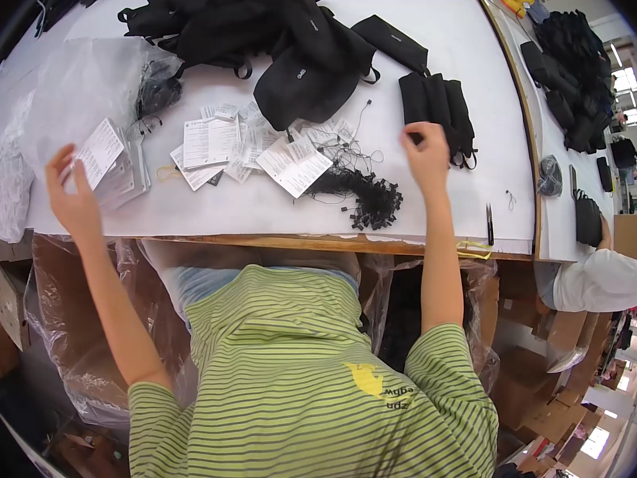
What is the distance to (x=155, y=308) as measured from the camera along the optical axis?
608 mm

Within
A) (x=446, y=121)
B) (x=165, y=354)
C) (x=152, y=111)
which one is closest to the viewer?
(x=152, y=111)

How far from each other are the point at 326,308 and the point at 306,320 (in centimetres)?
6.0

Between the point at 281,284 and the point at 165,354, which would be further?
the point at 165,354

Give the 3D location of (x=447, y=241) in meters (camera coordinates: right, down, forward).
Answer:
(0.198, 0.003, 0.340)

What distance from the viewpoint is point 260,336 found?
31.4cm

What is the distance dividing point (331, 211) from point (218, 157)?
216 millimetres

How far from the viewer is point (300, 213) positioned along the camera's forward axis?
412 millimetres

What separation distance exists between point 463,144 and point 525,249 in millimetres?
397

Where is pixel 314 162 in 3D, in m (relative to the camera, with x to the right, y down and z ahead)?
(-0.007, -0.131, 0.404)

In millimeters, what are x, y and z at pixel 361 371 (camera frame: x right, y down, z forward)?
(49, 151, 249)

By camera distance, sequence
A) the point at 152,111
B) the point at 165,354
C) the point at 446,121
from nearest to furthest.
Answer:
the point at 152,111 < the point at 446,121 < the point at 165,354

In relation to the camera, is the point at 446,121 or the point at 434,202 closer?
the point at 434,202

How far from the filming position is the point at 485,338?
778 mm

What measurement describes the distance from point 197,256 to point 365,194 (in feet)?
1.16

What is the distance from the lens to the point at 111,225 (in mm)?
338

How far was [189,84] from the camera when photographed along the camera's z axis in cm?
35.8

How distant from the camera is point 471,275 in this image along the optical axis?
2.893 feet

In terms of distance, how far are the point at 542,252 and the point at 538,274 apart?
0.41 metres

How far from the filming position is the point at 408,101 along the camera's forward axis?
1.403ft

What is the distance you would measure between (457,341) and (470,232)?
12.27 inches

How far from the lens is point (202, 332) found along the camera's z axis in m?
0.35

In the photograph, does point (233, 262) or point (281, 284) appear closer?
point (281, 284)
